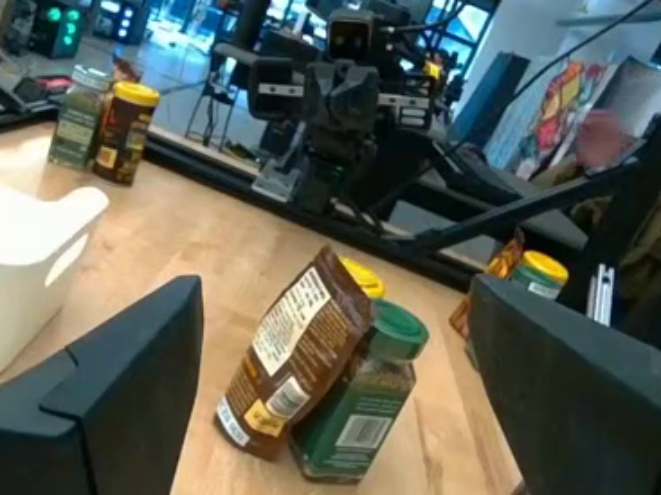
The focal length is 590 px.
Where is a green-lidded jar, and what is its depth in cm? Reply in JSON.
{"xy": [339, 434], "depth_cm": 33.6}
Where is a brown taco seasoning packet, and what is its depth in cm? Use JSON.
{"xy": [316, 321], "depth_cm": 33.1}
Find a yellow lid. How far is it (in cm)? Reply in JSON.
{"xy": [368, 279], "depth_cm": 35.8}
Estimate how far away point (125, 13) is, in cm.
428.6
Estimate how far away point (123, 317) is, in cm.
8.5
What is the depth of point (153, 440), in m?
0.078
